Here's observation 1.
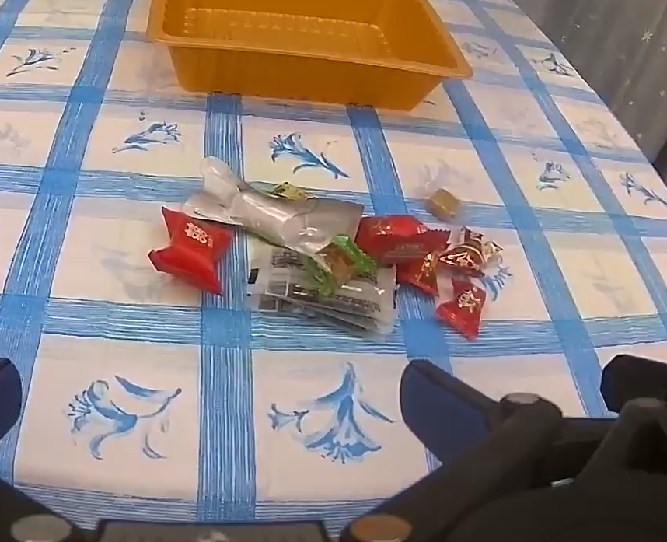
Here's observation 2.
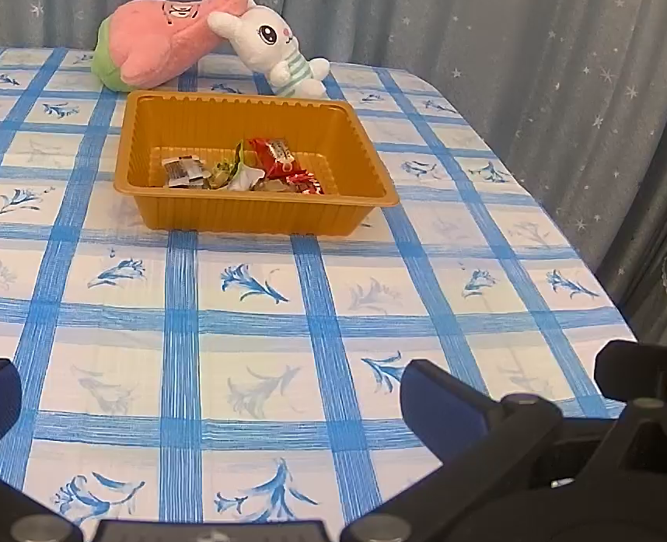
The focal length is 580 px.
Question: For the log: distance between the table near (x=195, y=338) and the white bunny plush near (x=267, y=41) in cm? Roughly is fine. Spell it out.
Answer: forty-six centimetres

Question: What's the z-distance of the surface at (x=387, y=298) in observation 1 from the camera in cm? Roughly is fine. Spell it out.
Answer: thirty-four centimetres

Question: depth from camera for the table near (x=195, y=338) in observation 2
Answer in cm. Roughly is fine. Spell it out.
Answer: forty-five centimetres

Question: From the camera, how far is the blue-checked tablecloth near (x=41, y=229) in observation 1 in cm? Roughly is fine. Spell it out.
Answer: thirty-three centimetres

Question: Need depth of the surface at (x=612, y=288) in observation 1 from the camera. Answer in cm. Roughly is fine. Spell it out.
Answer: forty-two centimetres

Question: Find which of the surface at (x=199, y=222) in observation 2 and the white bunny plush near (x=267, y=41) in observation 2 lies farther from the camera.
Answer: the white bunny plush near (x=267, y=41) in observation 2

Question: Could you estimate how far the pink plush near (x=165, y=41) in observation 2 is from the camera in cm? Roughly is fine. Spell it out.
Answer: seventy-two centimetres

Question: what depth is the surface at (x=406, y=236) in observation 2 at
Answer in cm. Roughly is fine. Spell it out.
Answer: sixty-two centimetres

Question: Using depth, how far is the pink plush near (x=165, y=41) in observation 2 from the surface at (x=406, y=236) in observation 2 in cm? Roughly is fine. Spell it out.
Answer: forty-two centimetres

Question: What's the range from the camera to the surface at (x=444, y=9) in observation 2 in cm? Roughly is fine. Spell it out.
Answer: one hundred five centimetres

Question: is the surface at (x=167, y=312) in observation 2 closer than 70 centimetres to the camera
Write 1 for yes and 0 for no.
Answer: 1

